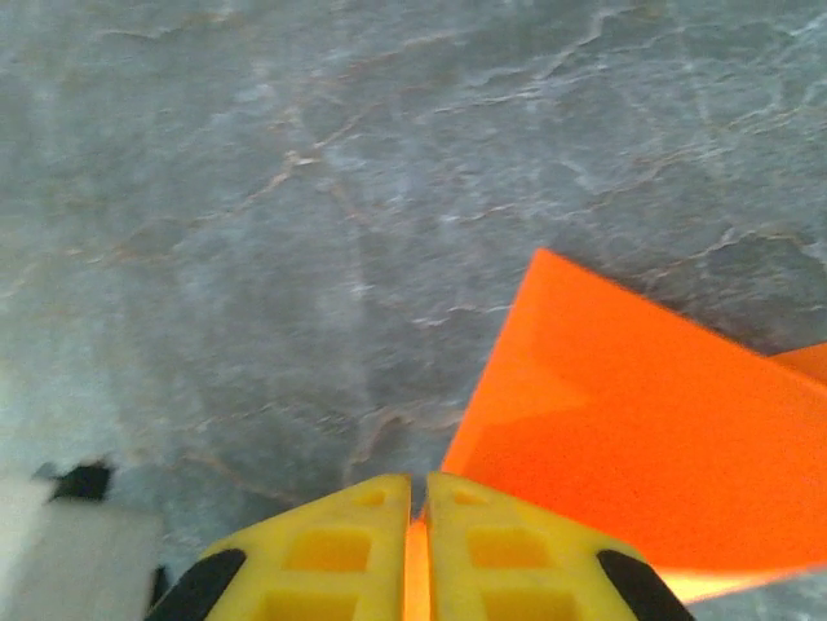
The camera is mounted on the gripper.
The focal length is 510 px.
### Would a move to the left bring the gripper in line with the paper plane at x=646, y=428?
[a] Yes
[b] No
b

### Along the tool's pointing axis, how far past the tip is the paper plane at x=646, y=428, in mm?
16 millimetres.

